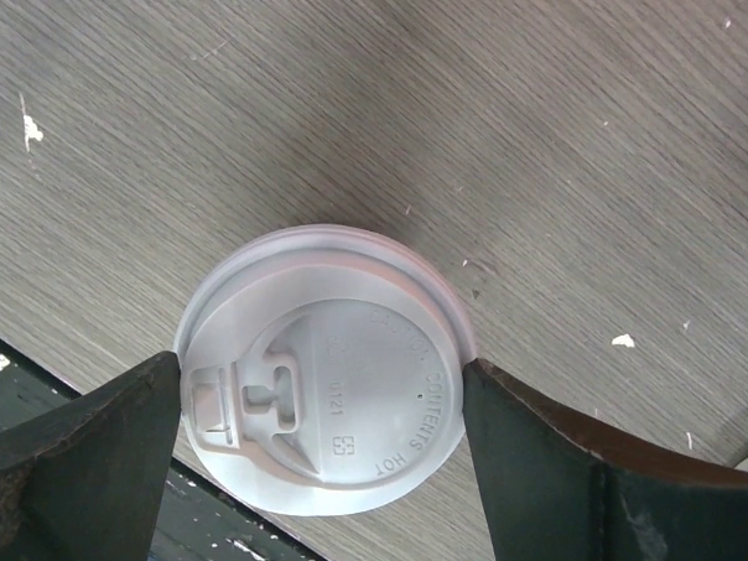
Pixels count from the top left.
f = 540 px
How wide is the white sip lid at pixel (325, 346), so I know how far to open the claw?
A: 81 mm B: 127 mm
A
Estimate how far from the lens the white sip lid at pixel (325, 346) is.
A: 228 mm B: 90 mm C: 143 mm D: 56 mm
C
